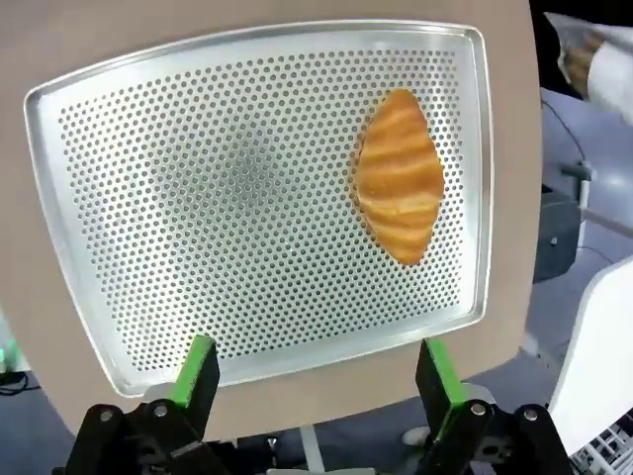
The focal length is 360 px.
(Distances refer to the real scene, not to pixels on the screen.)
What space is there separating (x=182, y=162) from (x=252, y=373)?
20.8 centimetres

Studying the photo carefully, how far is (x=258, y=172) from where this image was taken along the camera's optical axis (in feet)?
0.923

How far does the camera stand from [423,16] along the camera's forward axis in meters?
0.261

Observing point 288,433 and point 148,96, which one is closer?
point 148,96

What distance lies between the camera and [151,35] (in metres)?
0.228

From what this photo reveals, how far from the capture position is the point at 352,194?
305 mm

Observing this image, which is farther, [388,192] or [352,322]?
[352,322]

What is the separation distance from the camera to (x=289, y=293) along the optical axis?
1.058ft

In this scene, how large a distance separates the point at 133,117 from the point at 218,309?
0.595 feet

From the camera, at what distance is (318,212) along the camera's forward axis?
30.3 cm

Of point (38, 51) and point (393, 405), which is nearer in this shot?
point (38, 51)

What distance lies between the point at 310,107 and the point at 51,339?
34.2 cm

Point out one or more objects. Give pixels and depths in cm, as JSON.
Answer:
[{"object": "croissant", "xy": [399, 176], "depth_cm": 26.0}]

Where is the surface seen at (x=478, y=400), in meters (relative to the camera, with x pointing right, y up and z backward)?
(0.048, -0.046, -0.093)

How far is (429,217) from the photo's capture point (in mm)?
277

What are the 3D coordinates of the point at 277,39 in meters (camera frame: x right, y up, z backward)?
(-0.031, 0.161, -0.248)

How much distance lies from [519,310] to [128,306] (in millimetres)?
440

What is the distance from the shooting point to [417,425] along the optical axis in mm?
1732
